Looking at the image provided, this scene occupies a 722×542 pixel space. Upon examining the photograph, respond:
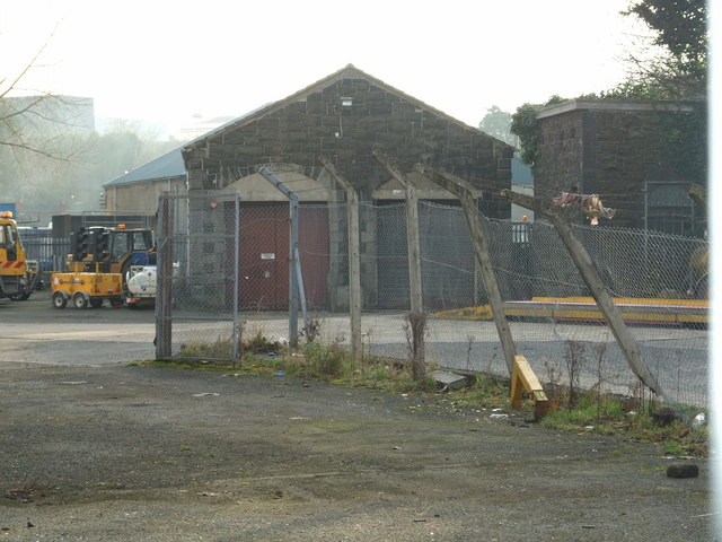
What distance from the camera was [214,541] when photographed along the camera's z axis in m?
6.34

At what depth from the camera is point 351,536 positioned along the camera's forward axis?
21.3 feet

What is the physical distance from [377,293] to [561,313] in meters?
10.9

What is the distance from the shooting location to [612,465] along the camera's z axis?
28.4 feet

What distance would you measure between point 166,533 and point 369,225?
23.9 metres

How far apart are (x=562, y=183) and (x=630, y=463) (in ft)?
74.5

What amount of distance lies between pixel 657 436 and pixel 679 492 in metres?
2.27

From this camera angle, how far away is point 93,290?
1309 inches

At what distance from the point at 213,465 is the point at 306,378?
6.20 m

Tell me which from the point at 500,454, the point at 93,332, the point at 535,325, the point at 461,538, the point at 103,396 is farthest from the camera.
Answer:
the point at 93,332

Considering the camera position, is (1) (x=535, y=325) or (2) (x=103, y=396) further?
(1) (x=535, y=325)

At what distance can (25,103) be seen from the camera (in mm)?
31453

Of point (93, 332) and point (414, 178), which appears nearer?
point (93, 332)

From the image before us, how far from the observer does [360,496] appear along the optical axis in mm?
7574

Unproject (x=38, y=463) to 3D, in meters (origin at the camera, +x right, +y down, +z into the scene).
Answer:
(-2.45, 1.46, 8.72)

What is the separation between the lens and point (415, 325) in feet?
44.4

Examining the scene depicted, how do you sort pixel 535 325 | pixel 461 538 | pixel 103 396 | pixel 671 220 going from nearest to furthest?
pixel 461 538, pixel 103 396, pixel 535 325, pixel 671 220

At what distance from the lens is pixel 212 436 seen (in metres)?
10.1

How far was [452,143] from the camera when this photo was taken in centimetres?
3167

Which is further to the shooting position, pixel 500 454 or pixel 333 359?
pixel 333 359

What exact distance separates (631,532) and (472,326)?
9.80 meters

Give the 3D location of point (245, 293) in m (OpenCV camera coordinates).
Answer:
(-2.97, 0.56, 29.45)

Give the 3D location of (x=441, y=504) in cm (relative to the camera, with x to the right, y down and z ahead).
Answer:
(52, 149, 733)
